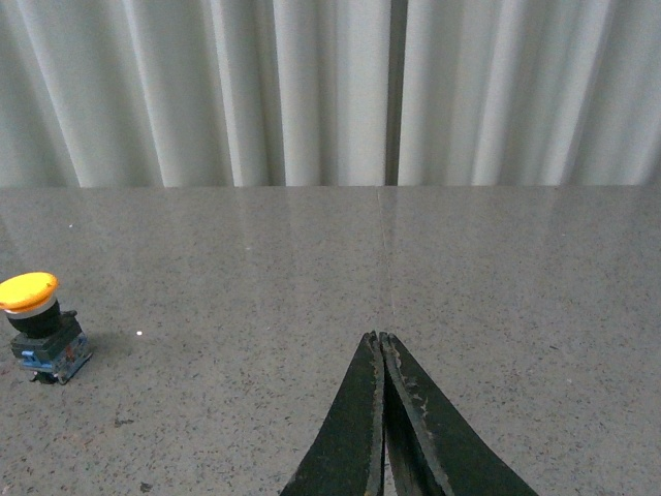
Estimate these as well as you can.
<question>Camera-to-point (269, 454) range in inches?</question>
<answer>9.6</answer>
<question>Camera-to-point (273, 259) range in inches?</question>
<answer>17.5</answer>
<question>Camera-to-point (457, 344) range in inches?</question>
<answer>12.7</answer>
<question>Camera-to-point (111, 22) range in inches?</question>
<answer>22.6</answer>
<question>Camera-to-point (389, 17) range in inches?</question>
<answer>20.7</answer>
